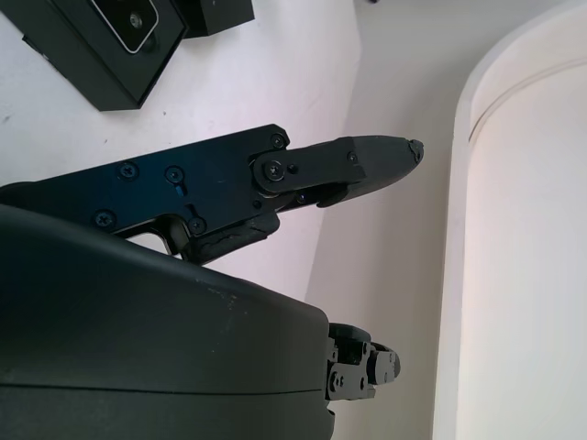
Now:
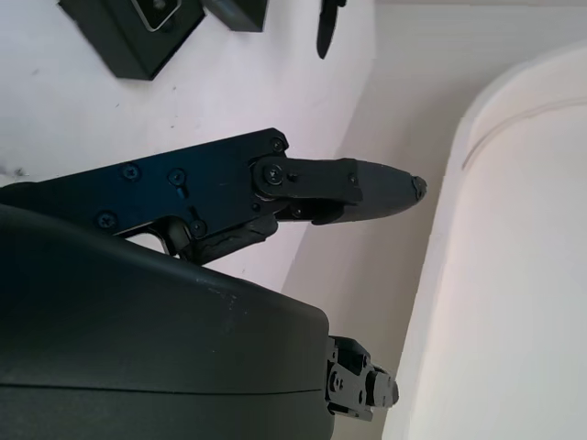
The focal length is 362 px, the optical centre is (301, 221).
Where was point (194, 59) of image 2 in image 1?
[181, 77]
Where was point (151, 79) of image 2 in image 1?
[139, 106]
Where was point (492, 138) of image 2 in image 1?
[493, 111]
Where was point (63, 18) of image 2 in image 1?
[30, 53]
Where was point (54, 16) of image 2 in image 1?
[20, 52]
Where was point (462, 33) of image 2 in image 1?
[445, 8]
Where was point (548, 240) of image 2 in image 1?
[568, 208]
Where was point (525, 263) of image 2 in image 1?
[547, 235]
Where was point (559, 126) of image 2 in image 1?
[562, 89]
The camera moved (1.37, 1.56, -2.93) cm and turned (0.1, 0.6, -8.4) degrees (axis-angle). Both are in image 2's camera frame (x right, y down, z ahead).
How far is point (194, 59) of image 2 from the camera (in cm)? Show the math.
Same point in image 1: (181, 77)
Lens distortion: small
Corrected for the turn = (181, 77) rotated by (-0.1, -0.6, 8.4) degrees = (199, 61)
Disparity in x = 199 − 194 = 5 px, too small to triangulate
Depth ≈ 35.7 cm
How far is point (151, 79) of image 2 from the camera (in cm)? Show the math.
Same point in image 1: (139, 106)
Lens distortion: small
Corrected for the turn = (139, 106) rotated by (-0.1, -0.6, 8.4) degrees = (153, 83)
Disparity in y = 83 − 79 = 4 px, too small to triangulate
Depth ≈ 26.6 cm
